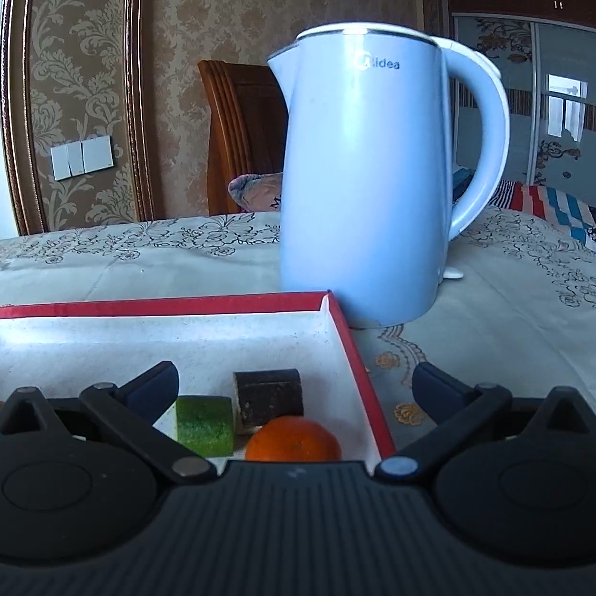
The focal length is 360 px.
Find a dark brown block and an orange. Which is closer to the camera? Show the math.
Dark brown block: at (268, 398), depth ≈ 16.3 cm
Orange: at (292, 446), depth ≈ 13.4 cm
Depths: 13.4 < 16.3
Closer to the camera: orange
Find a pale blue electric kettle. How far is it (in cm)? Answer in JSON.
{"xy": [364, 177], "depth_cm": 24.2}
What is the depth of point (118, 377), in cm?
21.2
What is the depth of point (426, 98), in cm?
21.9
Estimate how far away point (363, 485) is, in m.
0.051
